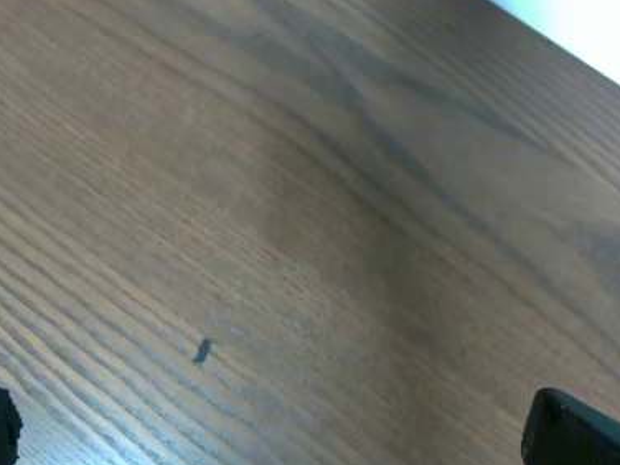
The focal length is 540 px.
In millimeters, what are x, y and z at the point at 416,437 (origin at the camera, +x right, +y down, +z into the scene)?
(57, 112, 298)

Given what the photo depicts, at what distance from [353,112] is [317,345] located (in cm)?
14.0

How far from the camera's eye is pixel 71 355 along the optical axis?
28.1 centimetres

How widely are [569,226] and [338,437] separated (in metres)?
0.18

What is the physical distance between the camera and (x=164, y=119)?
0.31 metres

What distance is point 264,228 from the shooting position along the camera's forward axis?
308 millimetres

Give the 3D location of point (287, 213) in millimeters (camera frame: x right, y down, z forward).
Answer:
(-14, -11, 312)

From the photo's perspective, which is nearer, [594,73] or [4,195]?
[4,195]

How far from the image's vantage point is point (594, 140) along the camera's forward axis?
34.4 centimetres

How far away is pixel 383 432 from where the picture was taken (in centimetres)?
29.6

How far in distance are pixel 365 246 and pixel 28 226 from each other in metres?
0.19

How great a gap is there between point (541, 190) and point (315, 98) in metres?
0.15

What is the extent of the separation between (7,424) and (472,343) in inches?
10.46

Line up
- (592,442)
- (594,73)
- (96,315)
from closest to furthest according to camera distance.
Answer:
1. (592,442)
2. (96,315)
3. (594,73)

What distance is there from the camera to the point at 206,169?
31.1 centimetres

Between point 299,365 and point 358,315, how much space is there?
0.142 ft

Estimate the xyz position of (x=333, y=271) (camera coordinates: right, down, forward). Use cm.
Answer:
(1.3, 2.2, 30.9)

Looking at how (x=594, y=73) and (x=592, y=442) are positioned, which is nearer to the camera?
(x=592, y=442)

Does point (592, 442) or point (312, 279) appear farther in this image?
point (312, 279)

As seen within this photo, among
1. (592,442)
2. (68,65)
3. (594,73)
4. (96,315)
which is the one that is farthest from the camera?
(594,73)

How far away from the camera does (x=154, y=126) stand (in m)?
0.31

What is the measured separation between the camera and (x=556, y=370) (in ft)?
1.03

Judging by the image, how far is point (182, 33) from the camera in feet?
1.07
